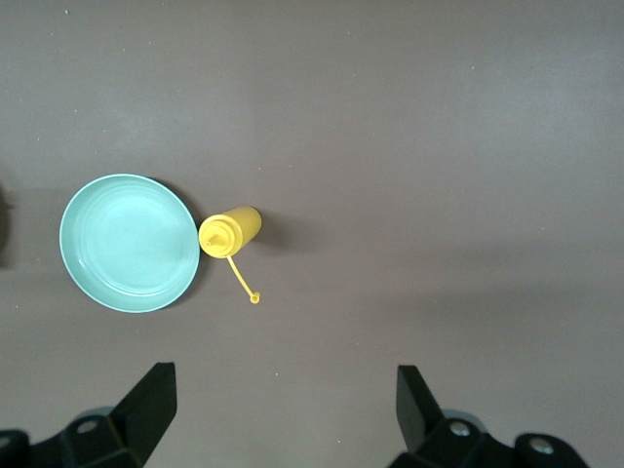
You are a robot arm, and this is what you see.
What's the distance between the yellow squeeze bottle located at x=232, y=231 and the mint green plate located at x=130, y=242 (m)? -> Approx. 0.239 m.
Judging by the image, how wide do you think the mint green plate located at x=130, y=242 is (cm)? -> Approx. 20.1 cm.
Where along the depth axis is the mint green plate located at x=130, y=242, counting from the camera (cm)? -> Approx. 54.4 cm.
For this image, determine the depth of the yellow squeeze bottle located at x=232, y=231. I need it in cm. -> Approx. 39.0 cm.
